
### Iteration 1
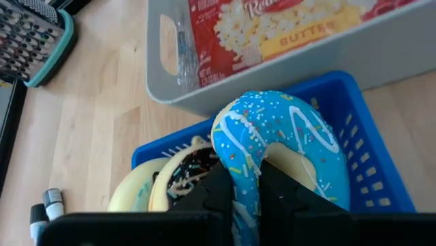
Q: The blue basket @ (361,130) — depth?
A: 10.2 centimeters
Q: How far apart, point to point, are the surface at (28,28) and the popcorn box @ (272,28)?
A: 42.1 centimeters
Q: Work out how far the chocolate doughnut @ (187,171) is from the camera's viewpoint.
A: 12.0 centimeters

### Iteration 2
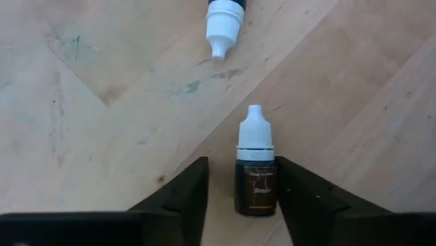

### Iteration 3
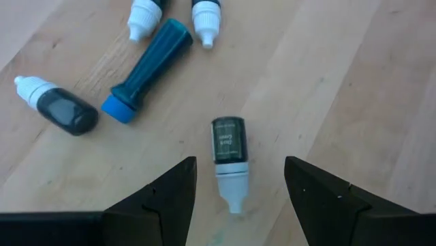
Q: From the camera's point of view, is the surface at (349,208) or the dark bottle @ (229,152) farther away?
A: the dark bottle @ (229,152)
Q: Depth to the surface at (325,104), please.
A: 13.8 centimeters
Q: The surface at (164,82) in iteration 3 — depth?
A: 14.0 centimeters

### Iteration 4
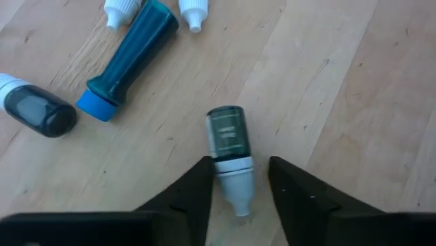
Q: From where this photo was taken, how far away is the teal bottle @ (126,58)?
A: 9.6 centimeters
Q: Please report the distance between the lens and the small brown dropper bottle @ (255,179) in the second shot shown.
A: 9.8 centimeters
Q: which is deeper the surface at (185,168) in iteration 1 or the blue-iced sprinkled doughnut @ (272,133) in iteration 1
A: the surface at (185,168) in iteration 1
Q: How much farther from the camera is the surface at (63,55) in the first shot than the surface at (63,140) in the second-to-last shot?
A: 28.0 centimeters
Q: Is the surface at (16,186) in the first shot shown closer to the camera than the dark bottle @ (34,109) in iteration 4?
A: no
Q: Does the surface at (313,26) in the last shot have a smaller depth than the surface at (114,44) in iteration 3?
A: yes
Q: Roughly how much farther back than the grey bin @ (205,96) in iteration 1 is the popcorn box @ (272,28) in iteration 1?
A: 3.1 centimeters
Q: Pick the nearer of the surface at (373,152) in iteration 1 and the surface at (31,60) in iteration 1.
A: the surface at (373,152) in iteration 1
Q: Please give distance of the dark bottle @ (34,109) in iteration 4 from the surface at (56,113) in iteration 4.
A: 0.9 centimeters
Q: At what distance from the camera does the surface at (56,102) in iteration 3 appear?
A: 11.7 centimeters
